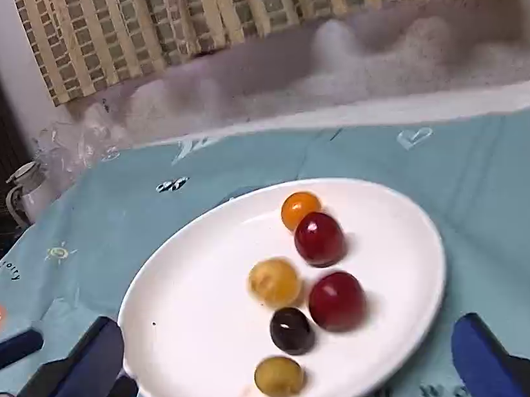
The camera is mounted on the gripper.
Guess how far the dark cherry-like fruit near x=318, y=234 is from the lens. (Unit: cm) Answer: Roughly 31.0 cm.
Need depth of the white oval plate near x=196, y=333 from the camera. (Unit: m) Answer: Roughly 0.299 m.
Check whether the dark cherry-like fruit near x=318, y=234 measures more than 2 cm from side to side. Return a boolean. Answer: True
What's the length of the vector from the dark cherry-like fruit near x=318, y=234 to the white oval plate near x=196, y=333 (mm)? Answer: Roughly 125 mm.
